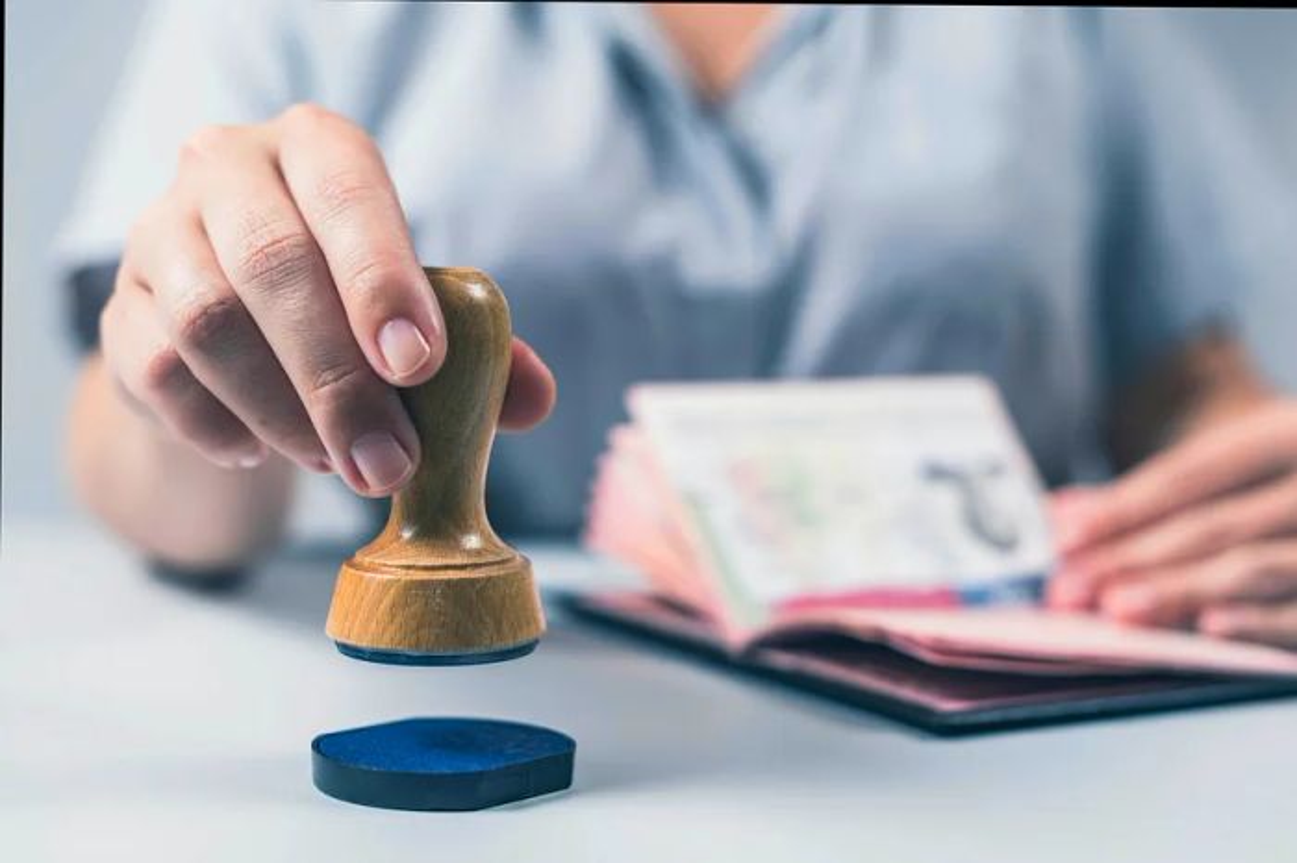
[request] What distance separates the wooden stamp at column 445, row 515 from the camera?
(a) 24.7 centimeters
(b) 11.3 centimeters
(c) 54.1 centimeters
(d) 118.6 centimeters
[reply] c
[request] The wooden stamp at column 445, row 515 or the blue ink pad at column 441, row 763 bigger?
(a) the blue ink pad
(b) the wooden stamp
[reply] b
